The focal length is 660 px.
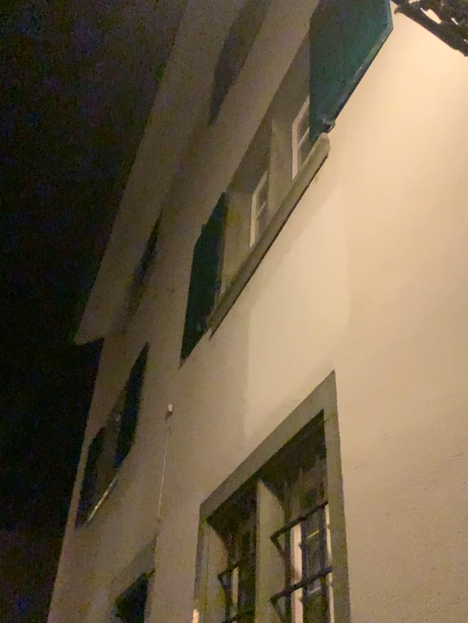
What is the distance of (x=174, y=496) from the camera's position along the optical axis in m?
4.80

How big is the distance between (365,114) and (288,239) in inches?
35.2

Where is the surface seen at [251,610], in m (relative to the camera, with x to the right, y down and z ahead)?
(0.09, 1.51, 3.27)

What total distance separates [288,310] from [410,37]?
4.76ft

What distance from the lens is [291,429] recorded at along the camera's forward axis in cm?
315

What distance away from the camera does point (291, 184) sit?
413 cm

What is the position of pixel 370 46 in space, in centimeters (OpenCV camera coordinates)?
(69, -133, 337)

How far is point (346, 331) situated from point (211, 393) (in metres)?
2.00

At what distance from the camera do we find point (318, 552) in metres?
2.72

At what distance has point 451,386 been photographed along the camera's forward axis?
80.1 inches

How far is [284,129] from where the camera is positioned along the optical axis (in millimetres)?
5040

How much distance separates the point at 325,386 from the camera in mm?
2935

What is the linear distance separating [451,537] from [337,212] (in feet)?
6.08

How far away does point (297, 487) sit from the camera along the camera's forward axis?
3.10 meters

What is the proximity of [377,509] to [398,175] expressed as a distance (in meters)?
1.36

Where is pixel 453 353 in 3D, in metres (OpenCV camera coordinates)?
(0.69, 0.13, 2.07)

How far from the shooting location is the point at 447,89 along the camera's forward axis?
2.53 meters

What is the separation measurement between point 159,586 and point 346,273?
2.74 m
